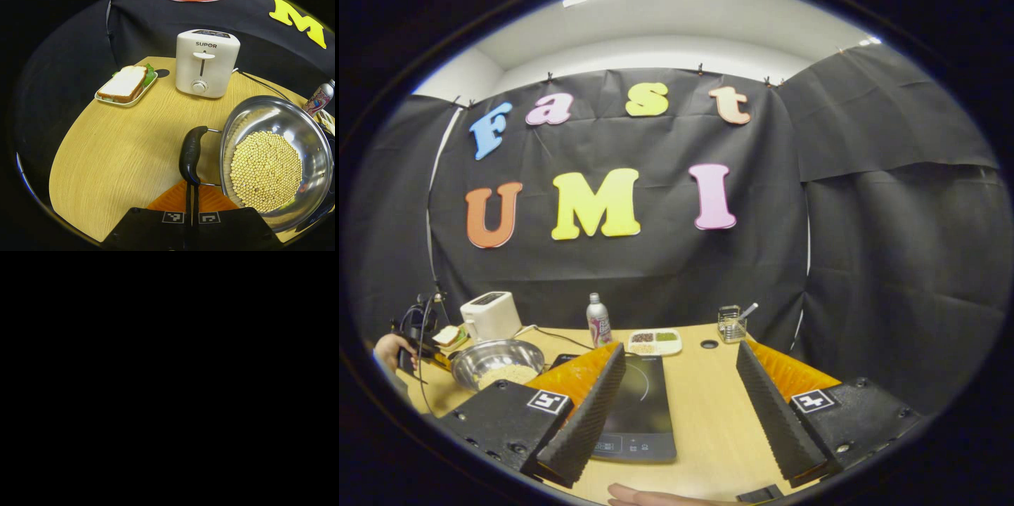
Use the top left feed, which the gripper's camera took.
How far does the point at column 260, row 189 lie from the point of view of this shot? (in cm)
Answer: Roughly 13 cm from the viewpoint.
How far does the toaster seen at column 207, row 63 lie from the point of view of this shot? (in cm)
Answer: Roughly 19 cm from the viewpoint.
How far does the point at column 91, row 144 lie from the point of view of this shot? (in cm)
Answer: Roughly 21 cm from the viewpoint.
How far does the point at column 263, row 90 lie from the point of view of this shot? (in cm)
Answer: Roughly 29 cm from the viewpoint.
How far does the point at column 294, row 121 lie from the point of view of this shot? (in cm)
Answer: Roughly 15 cm from the viewpoint.
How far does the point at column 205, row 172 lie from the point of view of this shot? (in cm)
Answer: Roughly 17 cm from the viewpoint.
